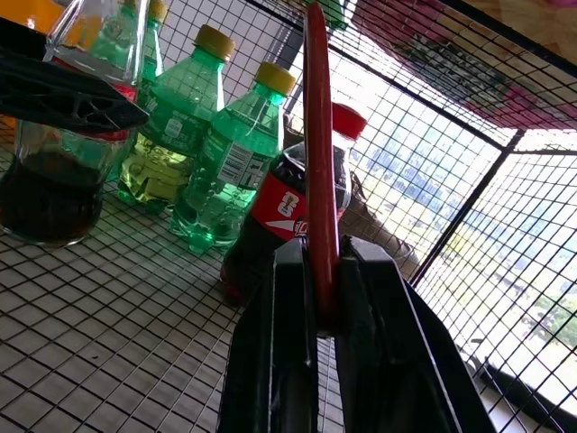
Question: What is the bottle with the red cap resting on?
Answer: The wire mesh shelf

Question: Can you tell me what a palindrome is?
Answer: A palindrome is a word or phrase that reads the same forwards and backwards, such as 'level'.

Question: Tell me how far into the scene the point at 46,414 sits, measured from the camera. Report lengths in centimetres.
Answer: The point at 46,414 has a depth from the camera of 13.3 cm.

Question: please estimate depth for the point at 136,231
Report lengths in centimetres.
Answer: The estimated depth of the point at 136,231 from the camera is 28.8 cm.

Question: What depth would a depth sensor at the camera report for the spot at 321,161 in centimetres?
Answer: From the viewpoint of this photo, the spot at 321,161 is 8.7 cm away.

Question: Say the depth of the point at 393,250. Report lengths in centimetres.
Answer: The distance from the camera to the point at 393,250 is 44.1 cm.

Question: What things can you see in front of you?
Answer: Drink bottles, a wire mesh rack, a long red object, black gripper fingers

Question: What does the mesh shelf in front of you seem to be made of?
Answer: Metal wire

